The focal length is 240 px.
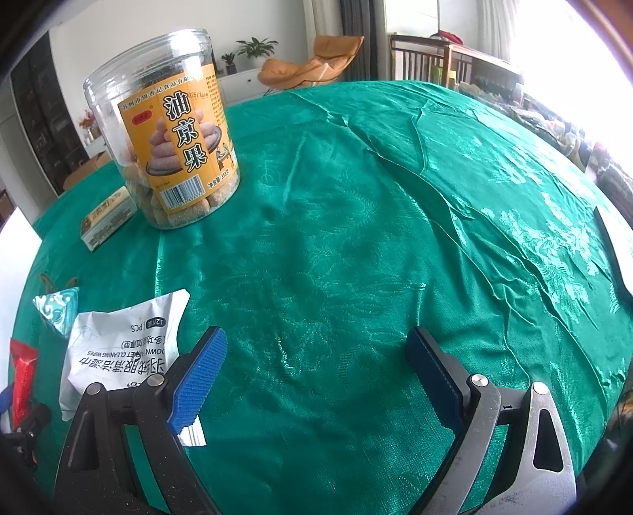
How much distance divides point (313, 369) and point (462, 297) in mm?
99

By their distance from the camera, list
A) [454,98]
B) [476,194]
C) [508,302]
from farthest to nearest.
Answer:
[454,98] → [476,194] → [508,302]

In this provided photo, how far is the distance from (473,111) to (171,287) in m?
0.57

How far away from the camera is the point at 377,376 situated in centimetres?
11.0

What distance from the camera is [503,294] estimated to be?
0.13 m

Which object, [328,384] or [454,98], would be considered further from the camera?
[454,98]

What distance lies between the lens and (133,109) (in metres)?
0.11

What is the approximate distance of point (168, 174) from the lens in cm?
15.3

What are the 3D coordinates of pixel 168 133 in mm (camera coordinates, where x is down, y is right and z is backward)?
(-95, -104, -132)

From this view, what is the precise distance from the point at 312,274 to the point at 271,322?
1.48 inches

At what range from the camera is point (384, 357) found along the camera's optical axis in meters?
0.12

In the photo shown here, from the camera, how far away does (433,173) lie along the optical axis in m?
0.20

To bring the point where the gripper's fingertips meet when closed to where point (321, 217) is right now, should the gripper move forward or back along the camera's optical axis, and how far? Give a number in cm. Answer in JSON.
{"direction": "forward", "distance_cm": 4.5}

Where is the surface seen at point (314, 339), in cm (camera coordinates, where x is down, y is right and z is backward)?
(3.8, 0.1, -12.3)

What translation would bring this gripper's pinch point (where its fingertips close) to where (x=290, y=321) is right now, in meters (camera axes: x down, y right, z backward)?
(-0.006, -0.014, -0.001)

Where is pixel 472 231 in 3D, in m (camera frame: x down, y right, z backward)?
(-0.028, 0.125, -0.159)

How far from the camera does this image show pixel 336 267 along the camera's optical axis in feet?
0.49

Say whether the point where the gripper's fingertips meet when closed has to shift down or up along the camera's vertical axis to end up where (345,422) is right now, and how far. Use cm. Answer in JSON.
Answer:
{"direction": "down", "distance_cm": 3.7}

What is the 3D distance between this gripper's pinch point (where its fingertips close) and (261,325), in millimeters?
30

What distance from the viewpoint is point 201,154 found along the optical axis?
16.1 cm

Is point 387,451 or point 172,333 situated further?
point 172,333

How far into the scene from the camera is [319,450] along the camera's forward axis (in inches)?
3.52

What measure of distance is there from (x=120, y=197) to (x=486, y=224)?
1.317 ft

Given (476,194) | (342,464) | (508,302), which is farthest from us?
(476,194)

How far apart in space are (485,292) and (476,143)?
9.63 inches

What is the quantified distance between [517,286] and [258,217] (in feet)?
0.67

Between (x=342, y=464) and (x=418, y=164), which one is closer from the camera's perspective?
(x=342, y=464)
